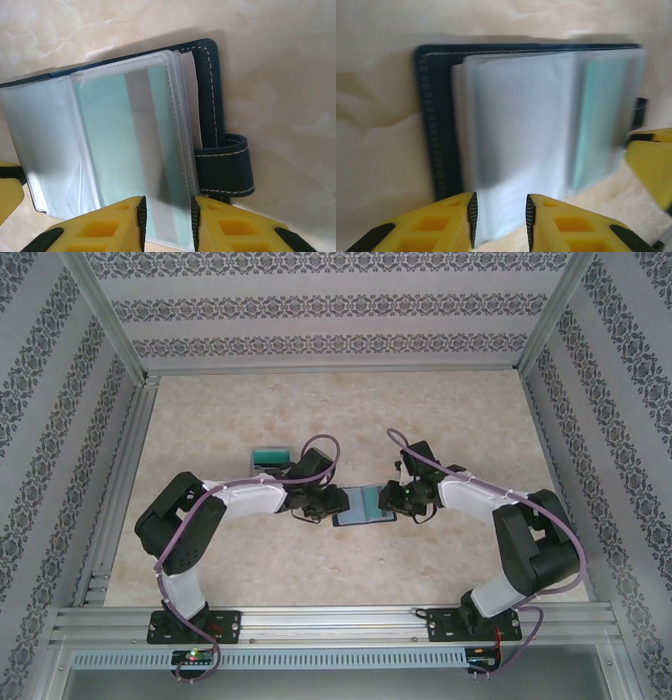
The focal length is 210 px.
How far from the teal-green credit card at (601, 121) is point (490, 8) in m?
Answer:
0.094 meters.
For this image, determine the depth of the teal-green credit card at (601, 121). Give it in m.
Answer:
0.131 meters.
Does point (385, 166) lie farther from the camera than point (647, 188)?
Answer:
No.
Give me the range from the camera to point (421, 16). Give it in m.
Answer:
0.073 meters.
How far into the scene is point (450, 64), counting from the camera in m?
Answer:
0.080 meters.
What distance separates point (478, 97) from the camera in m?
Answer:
0.082 meters.
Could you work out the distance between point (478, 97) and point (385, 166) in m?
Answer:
0.045 meters.
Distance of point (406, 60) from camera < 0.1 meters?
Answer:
Yes.
